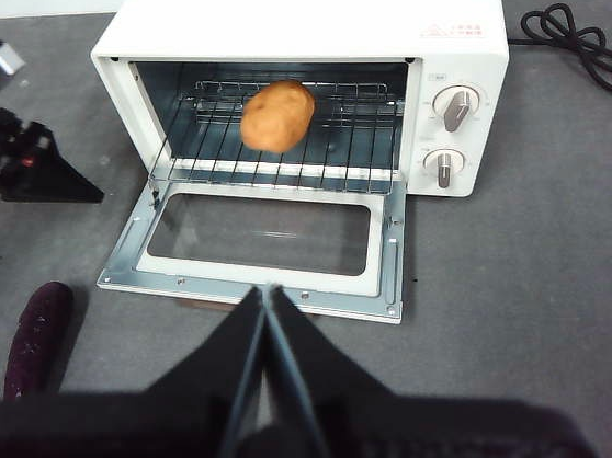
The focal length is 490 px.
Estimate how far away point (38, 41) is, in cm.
86.1
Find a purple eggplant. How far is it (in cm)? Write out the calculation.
Pixel: (36, 341)
Edges: (15, 335), (61, 350)
Span in pixels = sqrt((61 - 15)^2 + (350 - 335)^2) = 48 px
Physical span ≈ 4.4 cm
Distance from the camera = focal length * physical span / span in pixels = 490 * 4.4 / 48 = 44.9 cm
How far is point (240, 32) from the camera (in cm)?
44.5
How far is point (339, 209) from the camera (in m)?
0.563
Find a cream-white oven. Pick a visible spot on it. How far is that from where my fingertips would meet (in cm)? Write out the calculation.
Where the fingertips would meet: at (269, 297), depth ≈ 13.4 cm
Cream-white oven: at (327, 7), depth ≈ 45.4 cm
Forward = object depth - fingertip depth = 45.4 - 13.4 = 32.0 cm
Right of the fingertips ≈ 5.3 cm
Down from the fingertips ≈ -20.5 cm
Total distance = sqrt(forward^2 + right^2 + down^2) = sqrt(32.0^2 + 5.3^2 + (-20.5)^2) = 38.4 cm
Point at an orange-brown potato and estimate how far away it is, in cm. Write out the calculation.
Pixel: (278, 115)
Edges: (269, 151), (285, 81)
Span in pixels = sqrt((285 - 269)^2 + (151 - 81)^2) = 72 px
Physical span ≈ 7.4 cm
Distance from the camera = focal length * physical span / span in pixels = 490 * 7.4 / 72 = 50.4 cm
